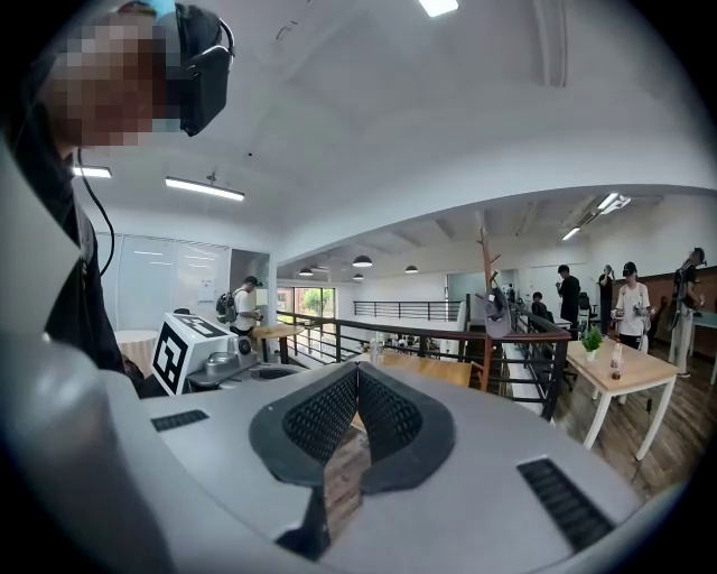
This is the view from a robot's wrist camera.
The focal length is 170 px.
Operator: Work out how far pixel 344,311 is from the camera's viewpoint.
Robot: Roughly 8773 mm.
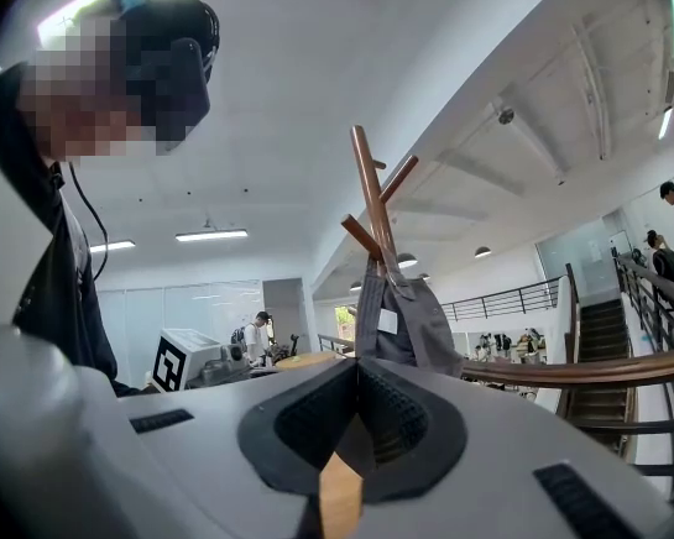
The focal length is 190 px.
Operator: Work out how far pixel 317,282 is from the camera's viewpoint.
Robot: Roughly 3959 mm.
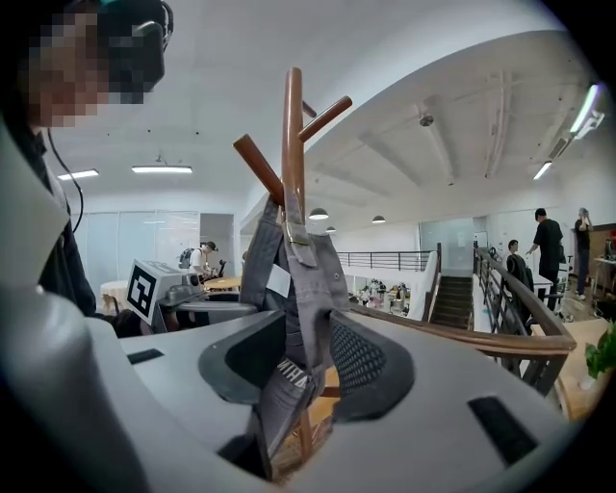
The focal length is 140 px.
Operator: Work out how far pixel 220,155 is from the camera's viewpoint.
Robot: Roughly 2898 mm.
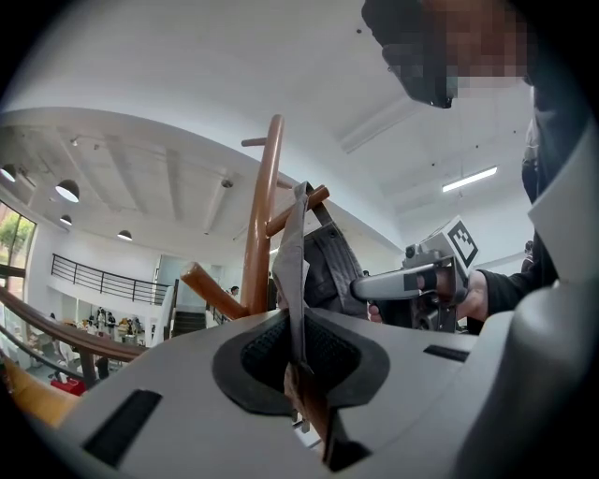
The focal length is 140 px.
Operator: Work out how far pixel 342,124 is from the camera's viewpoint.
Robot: Roughly 1753 mm.
